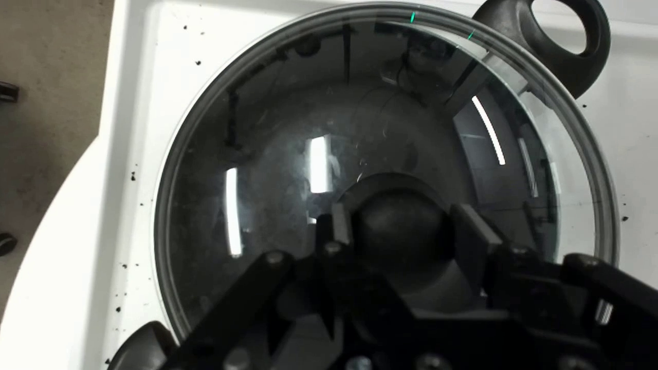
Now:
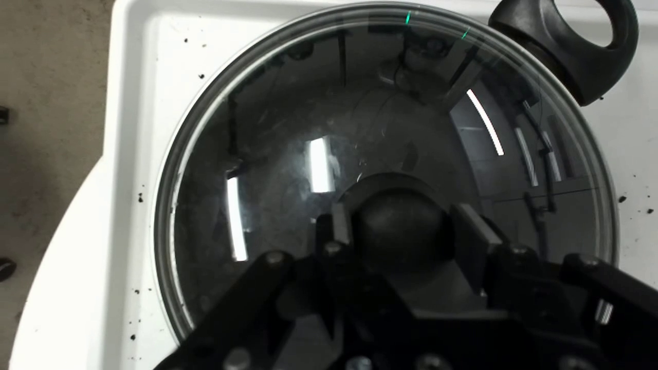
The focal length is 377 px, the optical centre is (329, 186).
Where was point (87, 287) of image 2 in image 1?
[78, 259]
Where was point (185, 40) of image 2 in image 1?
[184, 27]
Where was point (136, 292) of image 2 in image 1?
[124, 266]
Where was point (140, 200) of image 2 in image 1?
[132, 179]
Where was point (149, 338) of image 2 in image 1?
[134, 311]
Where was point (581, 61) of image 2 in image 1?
[554, 67]
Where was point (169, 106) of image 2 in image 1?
[166, 90]
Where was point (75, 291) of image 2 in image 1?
[67, 262]
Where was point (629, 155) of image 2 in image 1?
[609, 163]
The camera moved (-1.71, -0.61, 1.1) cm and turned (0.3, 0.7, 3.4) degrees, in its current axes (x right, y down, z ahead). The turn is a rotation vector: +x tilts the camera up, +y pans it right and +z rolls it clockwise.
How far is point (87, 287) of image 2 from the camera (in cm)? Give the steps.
In image 1: (78, 259)
Lens distortion: small
Corrected for the turn = (78, 259) rotated by (-0.3, -0.7, -3.4) degrees = (76, 277)
Disparity in x = 76 − 87 = -11 px
Pixels from centre = 76 − 329 = -253 px
Depth = (focal length × move right − pixels from centre × move ahead) / disparity = (377 × (-1.71) − (-253) × 1.1) / (-11) = (-644.67 − (-278.3)) / (-11) = -366.37 / (-11) = 33.3 cm
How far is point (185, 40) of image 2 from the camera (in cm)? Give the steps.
In image 1: (184, 27)
Lens distortion: small
Corrected for the turn = (184, 27) rotated by (-0.3, -0.7, -3.4) degrees = (170, 38)
Disparity in x = 170 − 185 = -15 px
Pixels from centre = 170 − 329 = -159 px
Depth = (focal length × move right − pixels from centre × move ahead) / disparity = (377 × (-1.71) − (-159) × 1.1) / (-15) = (-644.67 − (-174.9)) / (-15) = -469.77 / (-15) = 31.3 cm
